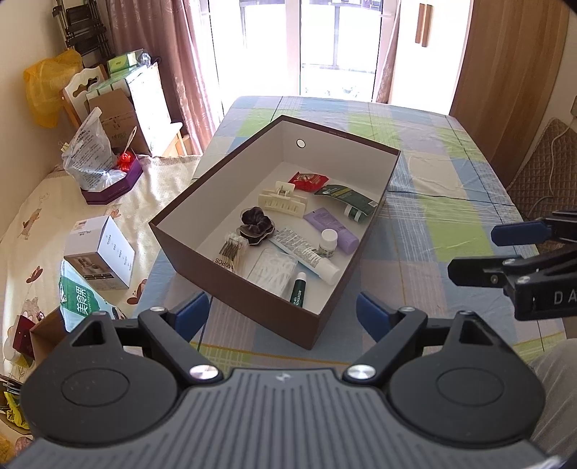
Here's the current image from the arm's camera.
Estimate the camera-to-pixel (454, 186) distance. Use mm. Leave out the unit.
547
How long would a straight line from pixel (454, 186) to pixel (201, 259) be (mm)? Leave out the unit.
581
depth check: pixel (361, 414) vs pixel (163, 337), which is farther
pixel (163, 337)
